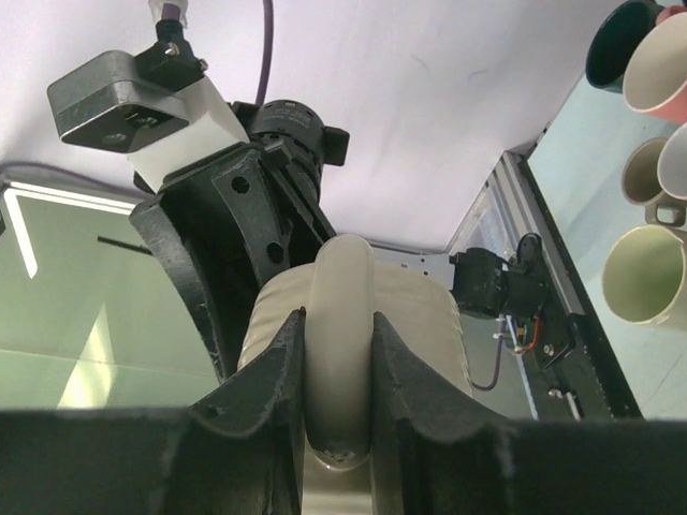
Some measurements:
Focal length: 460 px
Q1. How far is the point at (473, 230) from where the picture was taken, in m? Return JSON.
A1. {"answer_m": 0.917}

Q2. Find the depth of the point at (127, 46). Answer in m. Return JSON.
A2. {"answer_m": 0.714}

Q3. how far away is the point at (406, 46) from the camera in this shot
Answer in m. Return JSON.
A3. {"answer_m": 0.713}

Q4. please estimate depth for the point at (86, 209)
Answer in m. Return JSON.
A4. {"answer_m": 0.905}

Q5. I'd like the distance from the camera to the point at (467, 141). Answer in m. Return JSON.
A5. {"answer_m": 0.834}

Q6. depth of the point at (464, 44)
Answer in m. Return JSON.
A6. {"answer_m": 0.709}

